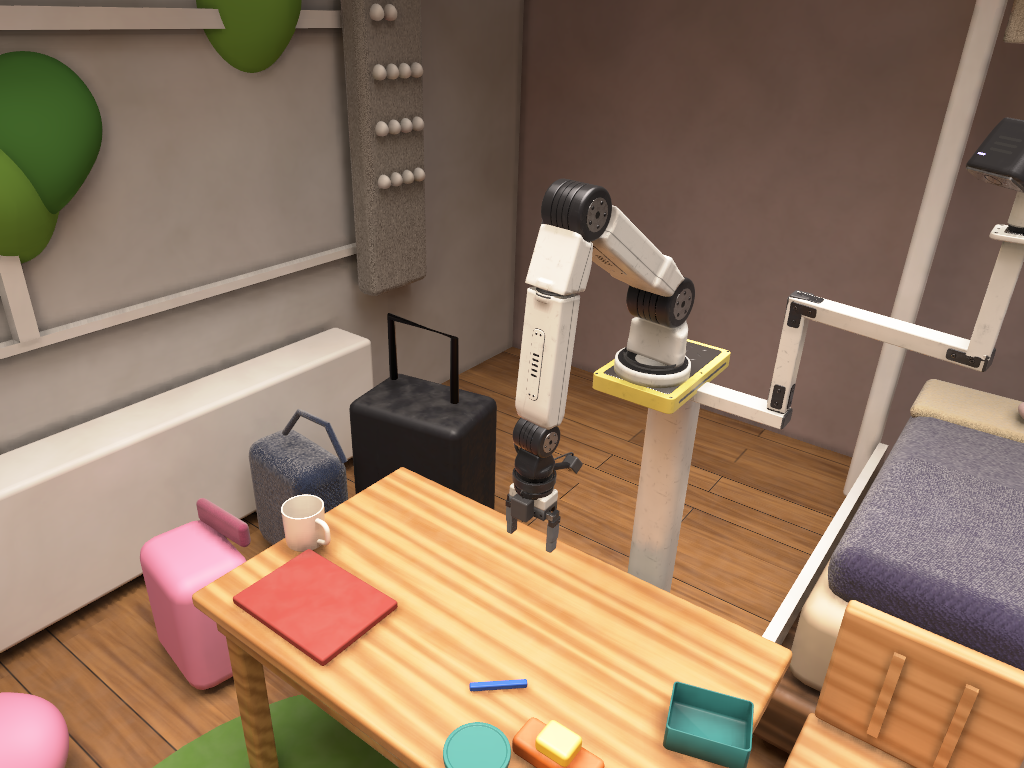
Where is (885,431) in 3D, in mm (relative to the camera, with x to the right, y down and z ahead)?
(1457, 185, 2970)

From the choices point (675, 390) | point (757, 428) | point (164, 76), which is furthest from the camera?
point (757, 428)

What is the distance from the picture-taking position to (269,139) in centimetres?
244.2

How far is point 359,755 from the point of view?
5.883 ft

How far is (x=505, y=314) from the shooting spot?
3.836 m

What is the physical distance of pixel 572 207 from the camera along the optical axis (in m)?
1.019

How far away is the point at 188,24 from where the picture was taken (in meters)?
2.083

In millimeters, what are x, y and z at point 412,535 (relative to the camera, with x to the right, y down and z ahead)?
(-219, 334, 1680)

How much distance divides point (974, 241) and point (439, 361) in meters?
2.147

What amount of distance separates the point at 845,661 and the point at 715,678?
32.3cm

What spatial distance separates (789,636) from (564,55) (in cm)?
246.5

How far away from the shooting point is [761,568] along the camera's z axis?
245.6 centimetres

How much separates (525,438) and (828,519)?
1.947 m

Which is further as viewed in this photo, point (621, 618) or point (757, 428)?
point (757, 428)

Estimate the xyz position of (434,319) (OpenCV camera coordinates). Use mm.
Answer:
(-345, -287, 3388)

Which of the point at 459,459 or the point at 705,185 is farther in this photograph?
the point at 705,185

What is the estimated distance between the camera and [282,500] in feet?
7.446

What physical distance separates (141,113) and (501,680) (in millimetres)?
1780

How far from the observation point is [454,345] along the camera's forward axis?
2.089m

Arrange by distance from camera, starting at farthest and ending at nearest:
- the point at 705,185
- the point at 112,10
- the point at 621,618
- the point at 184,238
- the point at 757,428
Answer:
the point at 757,428
the point at 705,185
the point at 184,238
the point at 112,10
the point at 621,618

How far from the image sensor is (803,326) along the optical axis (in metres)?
1.220

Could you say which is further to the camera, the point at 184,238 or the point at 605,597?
the point at 184,238

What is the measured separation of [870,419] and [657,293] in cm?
166.2
